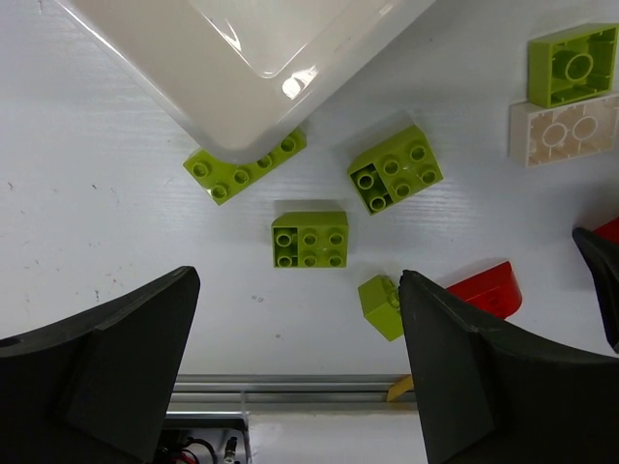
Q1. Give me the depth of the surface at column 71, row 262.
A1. That's 26.2 centimeters.

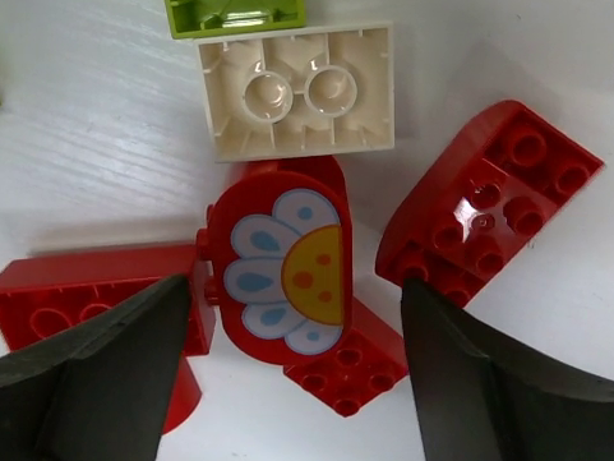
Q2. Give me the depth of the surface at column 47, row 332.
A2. That's 15.3 centimeters.

